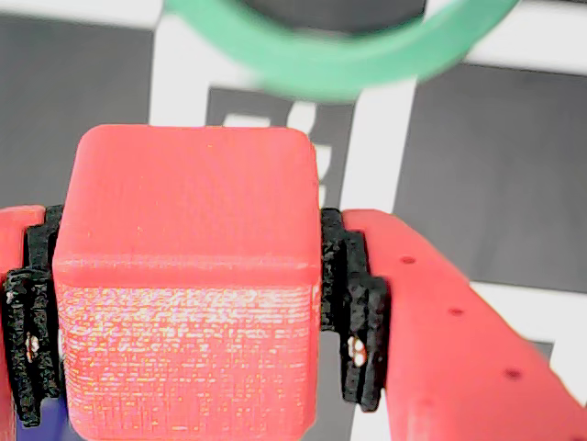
**Question:** Estimate how far from the lens the green circle at pixel [339, 61] is. Tell me briefly.
**Answer:** Roughly 16.5 cm from the viewpoint.

**Question:** How far from the spot at pixel [557, 265] is the green circle at pixel [339, 61]? Tell me briefly.
**Answer:** My estimate is 9.5 cm.

**Question:** Which is nearer in depth, the spot at pixel [503, 41] or the spot at pixel [557, 265]? Tell me briefly.
**Answer:** That would be the spot at pixel [503, 41].

**Question:** distance camera the spot at pixel [541, 176]
Tell me briefly.
**Answer:** Roughly 17.7 cm.

**Question:** Estimate the real-world distance between the spot at pixel [179, 61] and the spot at pixel [554, 117]. Tell me briefly.
**Answer:** The distance is about 10.8 cm.

**Question:** Depth to the spot at pixel [554, 117], please. Tell me briefly.
**Answer:** That's 17.0 cm.

**Question:** Distance of the spot at pixel [232, 75] from camera < 28 cm?
**Answer:** yes

